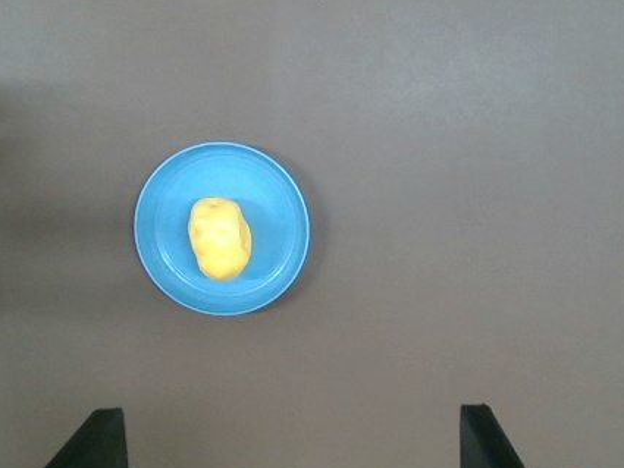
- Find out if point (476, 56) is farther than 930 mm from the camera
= no
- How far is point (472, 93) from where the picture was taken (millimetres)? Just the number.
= 623
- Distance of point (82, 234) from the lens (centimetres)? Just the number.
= 67.9
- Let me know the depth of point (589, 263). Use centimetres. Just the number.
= 64.9
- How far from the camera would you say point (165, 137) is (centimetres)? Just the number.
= 65.3
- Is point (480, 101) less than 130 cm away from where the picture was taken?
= yes
